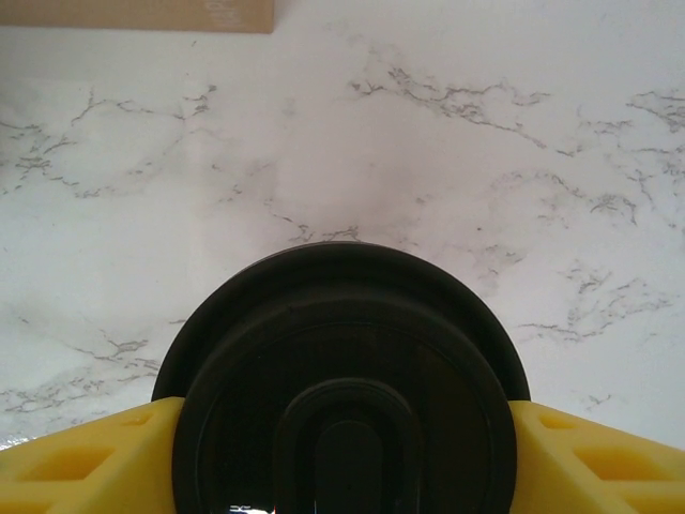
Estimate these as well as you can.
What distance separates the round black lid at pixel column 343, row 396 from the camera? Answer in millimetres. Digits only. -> 81
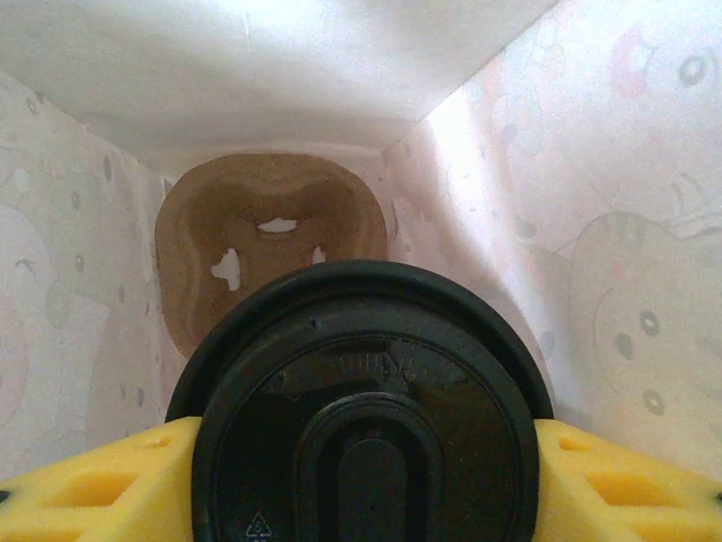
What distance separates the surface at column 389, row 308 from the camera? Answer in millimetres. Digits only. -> 84
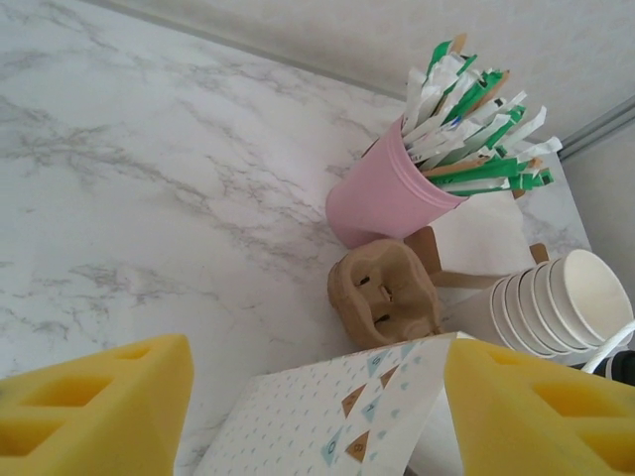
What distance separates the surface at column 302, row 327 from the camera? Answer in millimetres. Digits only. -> 413
